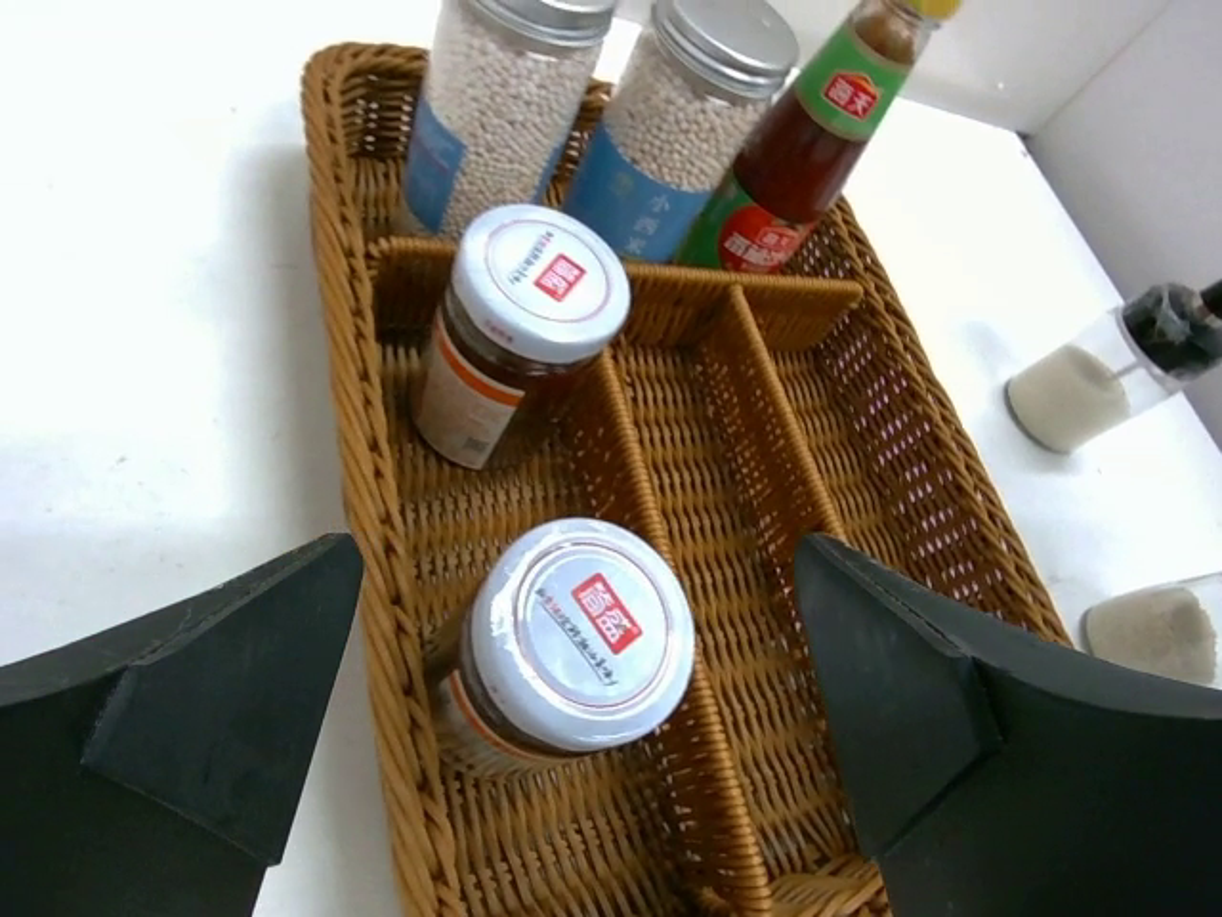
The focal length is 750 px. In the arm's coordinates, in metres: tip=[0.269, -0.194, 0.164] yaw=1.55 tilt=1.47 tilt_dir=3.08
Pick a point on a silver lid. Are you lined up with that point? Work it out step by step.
Silver lid: pixel (736, 42)
Spot straight below the gripper: (501, 632)
Error right in the image ≈ 0.052 m
Error up in the image ≈ 0.207 m
Image right, in the arm's axes = (cos(yaw), sin(yaw)) = (cos(1.55), sin(1.55)) = (0.021, 1.000)
Image up, in the arm's axes = (-sin(yaw), cos(yaw)) = (-1.000, 0.021)
Move = error right × image right + error up × image up = 0.052 × (0.021, 1.000) + 0.207 × (-1.000, 0.021) = (-0.206, 0.056) m
New position = tip + move = (0.269, -0.194) + (-0.206, 0.056) = (0.063, -0.138) m
Distance to move = √((-0.206)² + 0.056²) = 0.213 m
Lined up (within 0.02 m)? 0.213 ≥ 0.02, so no
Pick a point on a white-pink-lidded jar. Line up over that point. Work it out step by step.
White-pink-lidded jar: pixel (569, 654)
Spot straight below the gripper: (501, 632)
Error right in the image ≈ 0.018 m
Error up in the image ≈ -0.004 m
Image right, in the arm's axes = (cos(yaw), sin(yaw)) = (cos(1.55), sin(1.55)) = (0.021, 1.000)
Image up, in the arm's axes = (-sin(yaw), cos(yaw)) = (-1.000, 0.021)
Move = error right × image right + error up × image up = 0.018 × (0.021, 1.000) + (-0.004) × (-1.000, 0.021) = (0.004, 0.018) m
New position = tip + move = (0.269, -0.194) + (0.004, 0.018) = (0.273, -0.176) m
Distance to move = √(0.004² + 0.018²) = 0.018 m
Lined up before moving (within 0.02 m)? 0.018 < 0.02, so yes
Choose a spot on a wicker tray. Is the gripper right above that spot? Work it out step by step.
Wicker tray: pixel (749, 447)
Spot straight below the gripper: (501, 632)
Error right in the image ≈ 0.132 m
Error up in the image ≈ 0.134 m
Image right, in the arm's axes = (cos(yaw), sin(yaw)) = (cos(1.55), sin(1.55)) = (0.021, 1.000)
Image up, in the arm's axes = (-sin(yaw), cos(yaw)) = (-1.000, 0.021)
Move = error right × image right + error up × image up = 0.132 × (0.021, 1.000) + 0.134 × (-1.000, 0.021) = (-0.131, 0.135) m
New position = tip + move = (0.269, -0.194) + (-0.131, 0.135) = (0.138, -0.059) m
Distance to move = √((-0.131)² + 0.135²) = 0.188 m
Lined up (within 0.02 m)? 0.188 ≥ 0.02, so no
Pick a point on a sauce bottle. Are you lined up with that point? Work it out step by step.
Sauce bottle: pixel (787, 176)
Spot straight below the gripper: (501, 632)
Error right in the image ≈ 0.109 m
Error up in the image ≈ 0.221 m
Image right, in the arm's axes = (cos(yaw), sin(yaw)) = (cos(1.55), sin(1.55)) = (0.021, 1.000)
Image up, in the arm's axes = (-sin(yaw), cos(yaw)) = (-1.000, 0.021)
Move = error right × image right + error up × image up = 0.109 × (0.021, 1.000) + 0.221 × (-1.000, 0.021) = (-0.219, 0.114) m
New position = tip + move = (0.269, -0.194) + (-0.219, 0.114) = (0.050, -0.080) m
Distance to move = √((-0.219)² + 0.114²) = 0.247 m
Lined up (within 0.02 m)? 0.247 ≥ 0.02, so no
